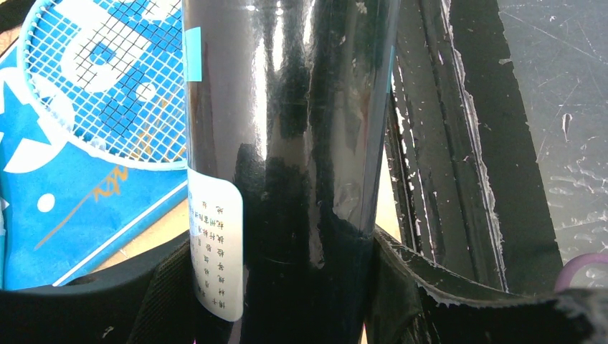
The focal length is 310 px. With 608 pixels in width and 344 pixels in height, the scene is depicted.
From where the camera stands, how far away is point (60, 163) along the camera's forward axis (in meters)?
0.272

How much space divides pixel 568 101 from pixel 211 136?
321 mm

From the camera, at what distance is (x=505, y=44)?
281mm

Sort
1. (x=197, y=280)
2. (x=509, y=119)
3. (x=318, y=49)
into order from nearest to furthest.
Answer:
(x=318, y=49) < (x=197, y=280) < (x=509, y=119)

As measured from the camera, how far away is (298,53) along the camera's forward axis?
0.071 m

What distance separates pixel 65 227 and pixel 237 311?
25.1 cm

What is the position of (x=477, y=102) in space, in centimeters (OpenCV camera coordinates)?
(15.1, -6.4, 27.3)

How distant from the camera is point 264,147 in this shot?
0.076 meters

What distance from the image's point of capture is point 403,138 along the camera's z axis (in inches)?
10.81

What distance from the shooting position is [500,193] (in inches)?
10.11

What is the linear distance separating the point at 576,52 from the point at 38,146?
495 millimetres

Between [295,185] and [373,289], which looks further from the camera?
[373,289]

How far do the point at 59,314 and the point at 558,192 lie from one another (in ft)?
1.057

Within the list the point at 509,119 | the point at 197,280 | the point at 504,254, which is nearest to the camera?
the point at 197,280

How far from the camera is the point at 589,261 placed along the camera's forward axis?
0.242 meters

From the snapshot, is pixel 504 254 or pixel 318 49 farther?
pixel 504 254

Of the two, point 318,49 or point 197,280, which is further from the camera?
point 197,280

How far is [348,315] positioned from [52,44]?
1.180ft

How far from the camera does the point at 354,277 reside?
0.094m

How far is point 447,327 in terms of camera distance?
6.6cm

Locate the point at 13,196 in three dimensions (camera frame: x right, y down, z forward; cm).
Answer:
(-25.9, 1.8, 26.8)

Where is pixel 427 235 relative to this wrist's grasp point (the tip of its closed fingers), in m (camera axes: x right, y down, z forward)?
(0.108, 0.026, 0.109)

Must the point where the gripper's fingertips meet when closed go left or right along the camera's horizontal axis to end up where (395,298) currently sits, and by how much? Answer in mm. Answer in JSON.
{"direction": "right", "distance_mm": 34}

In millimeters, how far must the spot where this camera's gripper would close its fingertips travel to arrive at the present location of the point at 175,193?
154

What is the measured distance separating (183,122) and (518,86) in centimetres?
30.0

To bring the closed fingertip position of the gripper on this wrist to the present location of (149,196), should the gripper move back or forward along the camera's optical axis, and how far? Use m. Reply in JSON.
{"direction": "forward", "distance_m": 0.112}

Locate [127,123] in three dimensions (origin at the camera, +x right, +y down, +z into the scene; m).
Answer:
(-0.161, -0.046, 0.271)
